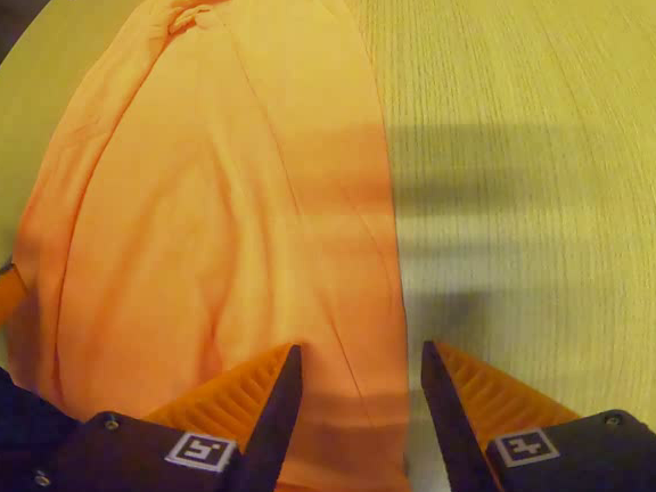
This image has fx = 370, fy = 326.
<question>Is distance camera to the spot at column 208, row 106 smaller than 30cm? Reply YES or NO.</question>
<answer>YES</answer>
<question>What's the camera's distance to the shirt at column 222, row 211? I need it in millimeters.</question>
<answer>roughly 181mm</answer>
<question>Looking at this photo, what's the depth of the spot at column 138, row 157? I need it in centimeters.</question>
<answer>roughly 20.3cm</answer>
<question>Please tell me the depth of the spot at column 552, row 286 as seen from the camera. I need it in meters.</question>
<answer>roughly 0.141m</answer>
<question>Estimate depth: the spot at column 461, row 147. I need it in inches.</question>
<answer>roughly 6.4in</answer>
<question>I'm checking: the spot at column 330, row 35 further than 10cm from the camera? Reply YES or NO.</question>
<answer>YES</answer>
